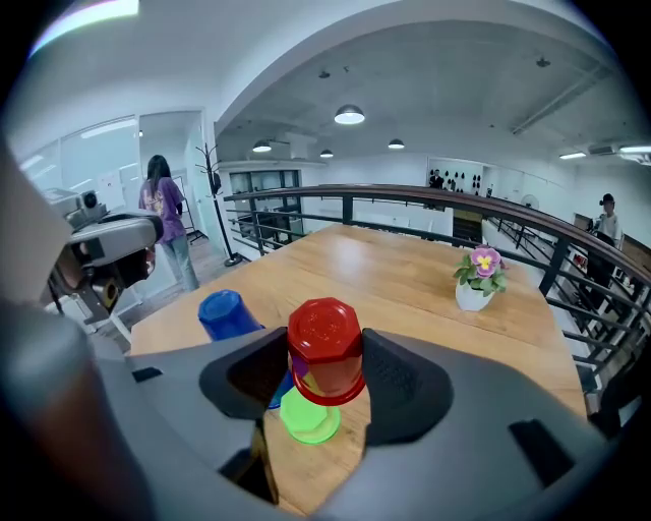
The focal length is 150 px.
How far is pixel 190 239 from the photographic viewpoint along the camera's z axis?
3.516 meters

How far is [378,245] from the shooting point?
60.7 centimetres

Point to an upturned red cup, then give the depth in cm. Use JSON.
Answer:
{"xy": [326, 345], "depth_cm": 8.3}

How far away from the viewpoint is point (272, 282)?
1.383 feet

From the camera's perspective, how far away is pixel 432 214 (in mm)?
4416

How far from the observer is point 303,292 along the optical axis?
1.247ft

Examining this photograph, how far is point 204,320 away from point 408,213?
20.107 ft

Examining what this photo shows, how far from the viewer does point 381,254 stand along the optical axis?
53.8 centimetres

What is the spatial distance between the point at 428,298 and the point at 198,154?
3104 mm

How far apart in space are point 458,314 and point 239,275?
60.7 cm

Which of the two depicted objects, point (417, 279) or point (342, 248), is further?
point (342, 248)

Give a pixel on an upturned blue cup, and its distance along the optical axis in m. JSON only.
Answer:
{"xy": [226, 314], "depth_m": 0.124}

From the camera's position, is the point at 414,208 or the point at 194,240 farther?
the point at 414,208

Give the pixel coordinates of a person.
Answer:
(164, 219)

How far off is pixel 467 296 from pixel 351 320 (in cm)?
34.2

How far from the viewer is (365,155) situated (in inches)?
198.31

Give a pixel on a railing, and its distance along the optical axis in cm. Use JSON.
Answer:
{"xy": [407, 198], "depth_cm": 72.6}

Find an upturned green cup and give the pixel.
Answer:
(307, 418)

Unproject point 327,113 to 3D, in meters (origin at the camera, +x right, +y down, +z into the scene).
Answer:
(0.051, -4.154, 3.537)

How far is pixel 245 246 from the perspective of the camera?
8.096 ft

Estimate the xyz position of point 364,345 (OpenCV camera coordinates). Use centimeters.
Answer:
(2.4, 5.4, 8.5)

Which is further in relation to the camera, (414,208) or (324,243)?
(414,208)
